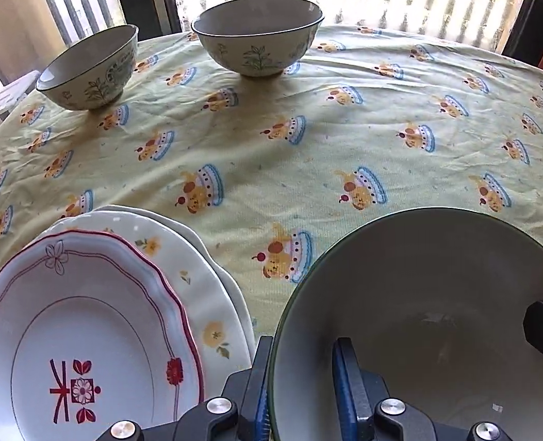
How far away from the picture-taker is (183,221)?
0.22m

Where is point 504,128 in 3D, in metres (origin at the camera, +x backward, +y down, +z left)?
(-0.264, -0.109, -0.243)

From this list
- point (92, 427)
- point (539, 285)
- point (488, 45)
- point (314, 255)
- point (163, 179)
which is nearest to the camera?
point (539, 285)

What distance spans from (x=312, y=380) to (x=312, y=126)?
213 millimetres

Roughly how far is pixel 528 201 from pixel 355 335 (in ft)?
0.76

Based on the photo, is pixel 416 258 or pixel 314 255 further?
pixel 314 255

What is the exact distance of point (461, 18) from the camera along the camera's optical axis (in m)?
1.52

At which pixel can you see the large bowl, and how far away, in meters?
(428, 285), 0.106 meters

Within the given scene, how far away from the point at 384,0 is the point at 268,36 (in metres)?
1.95

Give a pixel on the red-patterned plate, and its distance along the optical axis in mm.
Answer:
[83, 357], 147 mm

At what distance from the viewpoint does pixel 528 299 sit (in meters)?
0.09

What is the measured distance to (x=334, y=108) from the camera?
0.891 feet

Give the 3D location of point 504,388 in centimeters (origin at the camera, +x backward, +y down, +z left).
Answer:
(-8.8, 6.4, -9.3)

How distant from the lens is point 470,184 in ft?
0.73

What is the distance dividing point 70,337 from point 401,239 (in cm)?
18.5

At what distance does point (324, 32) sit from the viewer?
1.204ft

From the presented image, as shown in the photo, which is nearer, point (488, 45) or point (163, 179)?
point (163, 179)

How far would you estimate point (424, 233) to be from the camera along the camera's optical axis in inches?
4.07

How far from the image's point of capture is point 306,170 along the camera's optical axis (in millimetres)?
236
